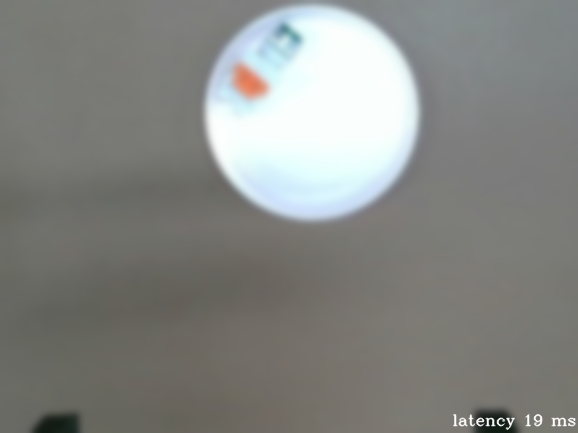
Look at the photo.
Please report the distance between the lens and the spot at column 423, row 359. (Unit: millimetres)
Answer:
Estimated at 629 mm.
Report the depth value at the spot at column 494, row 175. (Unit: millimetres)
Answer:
Somewhere near 595 mm.
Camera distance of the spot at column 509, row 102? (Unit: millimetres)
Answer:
Depth: 583 mm.
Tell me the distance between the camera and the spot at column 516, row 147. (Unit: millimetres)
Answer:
It's roughly 590 mm from the lens.
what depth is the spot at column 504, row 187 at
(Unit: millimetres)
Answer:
Roughly 597 mm.
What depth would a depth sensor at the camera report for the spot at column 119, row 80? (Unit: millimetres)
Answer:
I'd say 594 mm.
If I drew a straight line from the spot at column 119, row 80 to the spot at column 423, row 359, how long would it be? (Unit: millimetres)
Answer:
I get 378 mm.
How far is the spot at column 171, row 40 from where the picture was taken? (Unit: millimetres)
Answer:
Its depth is about 585 mm.
